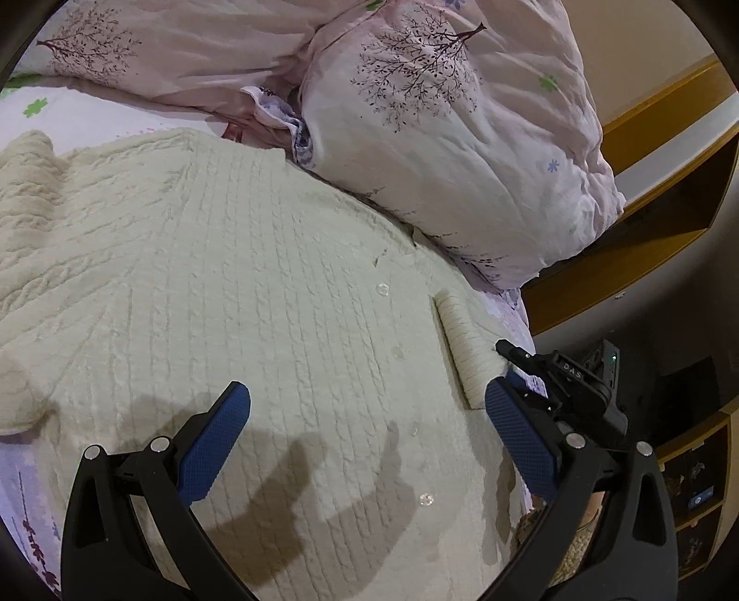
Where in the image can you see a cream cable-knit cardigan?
(240, 287)

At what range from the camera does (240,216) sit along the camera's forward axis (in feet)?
0.561

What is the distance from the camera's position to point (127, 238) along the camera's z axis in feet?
0.363

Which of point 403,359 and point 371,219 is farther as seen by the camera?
point 371,219

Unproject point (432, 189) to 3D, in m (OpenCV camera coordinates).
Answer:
(0.065, -0.112, 0.266)

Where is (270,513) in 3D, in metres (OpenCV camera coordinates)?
(-0.046, 0.099, 0.100)

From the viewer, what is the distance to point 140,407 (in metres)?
0.087

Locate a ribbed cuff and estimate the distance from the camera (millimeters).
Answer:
(462,352), 267 millimeters

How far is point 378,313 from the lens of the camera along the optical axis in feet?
0.749

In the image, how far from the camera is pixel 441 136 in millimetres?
221

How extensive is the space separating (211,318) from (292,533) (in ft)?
0.384

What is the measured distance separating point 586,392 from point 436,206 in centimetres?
24.1

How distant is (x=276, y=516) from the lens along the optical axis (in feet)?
0.331

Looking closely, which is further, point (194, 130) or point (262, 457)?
point (194, 130)

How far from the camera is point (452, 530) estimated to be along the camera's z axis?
165 millimetres

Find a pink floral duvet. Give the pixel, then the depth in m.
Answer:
(462, 125), 0.216 m

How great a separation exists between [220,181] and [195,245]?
0.059 meters

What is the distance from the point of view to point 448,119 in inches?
8.27

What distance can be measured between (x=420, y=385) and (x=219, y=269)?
17.5 centimetres

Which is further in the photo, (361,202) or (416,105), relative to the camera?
(361,202)
